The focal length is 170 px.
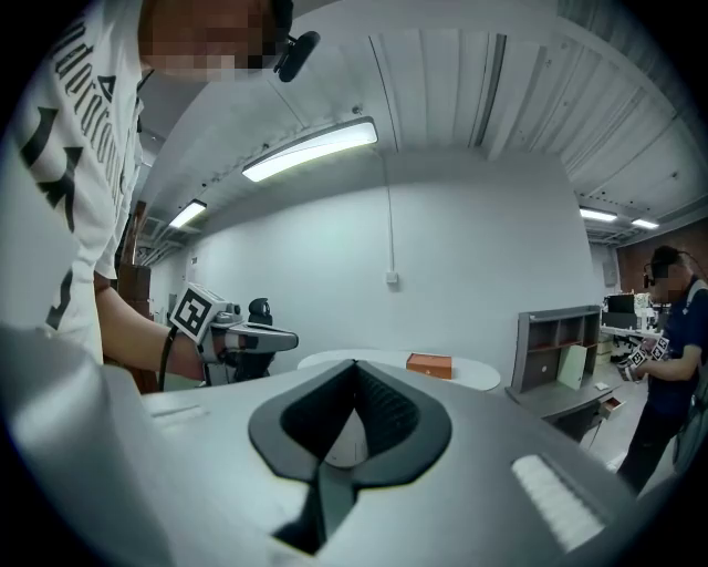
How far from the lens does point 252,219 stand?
1977 millimetres

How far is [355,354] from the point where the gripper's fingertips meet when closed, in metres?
1.190

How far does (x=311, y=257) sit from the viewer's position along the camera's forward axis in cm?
158.4

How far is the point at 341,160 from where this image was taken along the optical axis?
157.0 centimetres

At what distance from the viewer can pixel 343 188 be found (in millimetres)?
1544

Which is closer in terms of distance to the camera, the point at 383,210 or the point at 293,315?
the point at 383,210

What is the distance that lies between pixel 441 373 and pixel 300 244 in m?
1.599

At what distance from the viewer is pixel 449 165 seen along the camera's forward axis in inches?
48.17

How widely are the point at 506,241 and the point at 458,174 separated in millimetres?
707

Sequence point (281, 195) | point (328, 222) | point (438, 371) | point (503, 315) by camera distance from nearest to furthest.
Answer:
1. point (438, 371)
2. point (503, 315)
3. point (328, 222)
4. point (281, 195)

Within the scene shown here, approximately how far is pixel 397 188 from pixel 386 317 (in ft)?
3.672

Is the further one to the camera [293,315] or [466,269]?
[293,315]

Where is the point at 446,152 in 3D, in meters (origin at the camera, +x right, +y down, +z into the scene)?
(0.860, -1.201, 1.238)

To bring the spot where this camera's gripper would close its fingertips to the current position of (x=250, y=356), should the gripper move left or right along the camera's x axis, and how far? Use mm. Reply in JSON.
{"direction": "left", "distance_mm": 155}

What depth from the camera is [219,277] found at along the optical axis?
2.158 metres

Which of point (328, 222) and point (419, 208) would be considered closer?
point (419, 208)

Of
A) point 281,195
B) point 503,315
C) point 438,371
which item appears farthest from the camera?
point 281,195

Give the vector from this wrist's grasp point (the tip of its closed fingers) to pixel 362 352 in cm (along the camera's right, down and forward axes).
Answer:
(6.2, 51.6, 113.4)

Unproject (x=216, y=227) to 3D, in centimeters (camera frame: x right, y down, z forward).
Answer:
(-241.1, -90.3, 234.9)

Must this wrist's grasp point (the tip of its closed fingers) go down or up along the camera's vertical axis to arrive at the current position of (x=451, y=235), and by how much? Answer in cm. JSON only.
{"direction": "up", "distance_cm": 40.1}

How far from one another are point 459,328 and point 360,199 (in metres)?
1.380

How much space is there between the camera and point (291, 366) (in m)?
1.570

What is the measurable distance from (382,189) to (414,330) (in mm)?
1243

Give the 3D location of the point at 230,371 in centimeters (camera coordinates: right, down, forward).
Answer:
(-18.8, 13.9, 20.0)

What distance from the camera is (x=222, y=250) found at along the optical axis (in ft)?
7.166

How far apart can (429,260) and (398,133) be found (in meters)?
1.168

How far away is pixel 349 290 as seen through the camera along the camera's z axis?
56.15 inches
